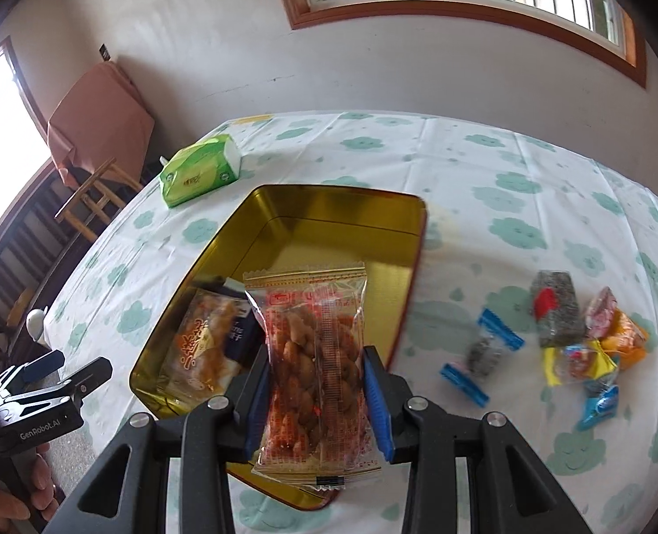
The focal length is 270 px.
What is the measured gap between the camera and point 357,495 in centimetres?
12.8

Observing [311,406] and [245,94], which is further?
[245,94]

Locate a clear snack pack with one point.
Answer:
(312, 371)

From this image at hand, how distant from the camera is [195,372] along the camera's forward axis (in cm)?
16.7

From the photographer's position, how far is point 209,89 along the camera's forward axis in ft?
4.210

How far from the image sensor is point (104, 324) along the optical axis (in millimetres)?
269

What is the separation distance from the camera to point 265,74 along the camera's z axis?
1.098 m

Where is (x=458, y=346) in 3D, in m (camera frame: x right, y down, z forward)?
(0.097, 0.058, 0.179)

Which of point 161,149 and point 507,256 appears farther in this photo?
point 161,149

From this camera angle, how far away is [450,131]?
37.7 centimetres

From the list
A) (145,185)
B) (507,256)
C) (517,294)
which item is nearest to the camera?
(517,294)

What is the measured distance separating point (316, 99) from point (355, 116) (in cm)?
84.5

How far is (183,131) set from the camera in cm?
167.2

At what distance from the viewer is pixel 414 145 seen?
0.359 metres

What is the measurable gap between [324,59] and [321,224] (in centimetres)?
110.1

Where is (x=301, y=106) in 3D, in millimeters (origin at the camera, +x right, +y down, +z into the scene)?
(-127, -813, 1185)

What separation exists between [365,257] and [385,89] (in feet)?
3.435

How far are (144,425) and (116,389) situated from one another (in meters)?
0.246
